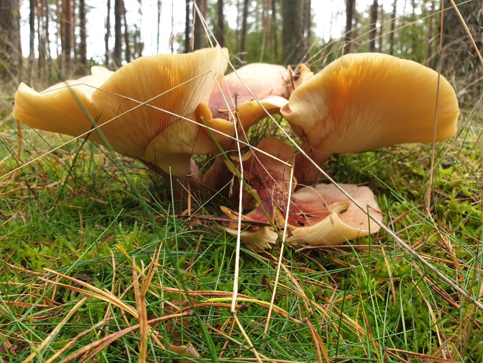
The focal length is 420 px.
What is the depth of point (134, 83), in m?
0.182
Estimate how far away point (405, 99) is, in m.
0.204
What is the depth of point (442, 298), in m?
0.175
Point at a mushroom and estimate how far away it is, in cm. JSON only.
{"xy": [128, 110], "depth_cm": 19.2}
